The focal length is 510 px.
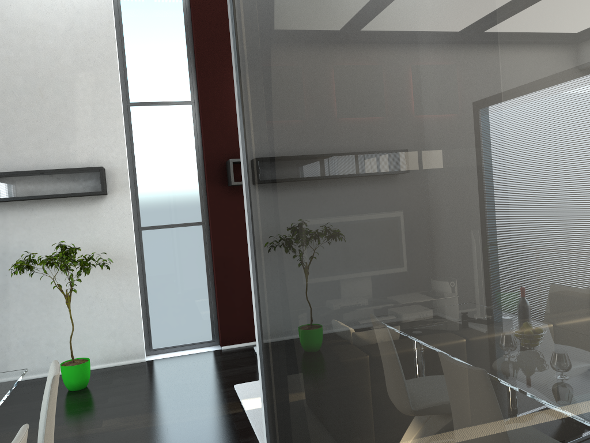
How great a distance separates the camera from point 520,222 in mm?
510

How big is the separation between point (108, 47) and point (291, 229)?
537 cm

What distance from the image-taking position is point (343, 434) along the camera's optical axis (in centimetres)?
110

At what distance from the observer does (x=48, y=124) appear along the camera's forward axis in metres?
5.71

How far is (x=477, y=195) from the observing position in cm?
57

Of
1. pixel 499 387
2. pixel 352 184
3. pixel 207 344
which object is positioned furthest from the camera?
pixel 207 344

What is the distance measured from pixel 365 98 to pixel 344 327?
1.51 feet

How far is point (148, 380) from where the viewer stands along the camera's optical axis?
209 inches

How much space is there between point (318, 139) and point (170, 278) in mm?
5518

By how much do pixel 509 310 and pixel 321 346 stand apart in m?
0.71

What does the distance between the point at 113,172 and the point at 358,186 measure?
18.0 feet

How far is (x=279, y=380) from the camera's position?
1.70 metres

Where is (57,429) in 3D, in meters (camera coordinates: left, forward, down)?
(1.97, 4.26, 1.73)

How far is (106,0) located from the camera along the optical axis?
5850 millimetres

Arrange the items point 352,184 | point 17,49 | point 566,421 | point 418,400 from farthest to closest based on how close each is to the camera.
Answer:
1. point 17,49
2. point 352,184
3. point 418,400
4. point 566,421

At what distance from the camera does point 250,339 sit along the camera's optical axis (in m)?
6.36

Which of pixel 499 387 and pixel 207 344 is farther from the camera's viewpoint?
pixel 207 344

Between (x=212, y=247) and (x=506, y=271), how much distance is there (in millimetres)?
5828

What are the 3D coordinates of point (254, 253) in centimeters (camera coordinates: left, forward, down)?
(15, 193, 12)

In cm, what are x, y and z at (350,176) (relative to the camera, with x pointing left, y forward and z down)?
(-10, 94, -8)

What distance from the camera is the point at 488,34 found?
1.74ft

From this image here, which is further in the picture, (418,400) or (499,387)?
(418,400)

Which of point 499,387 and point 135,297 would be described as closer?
point 499,387
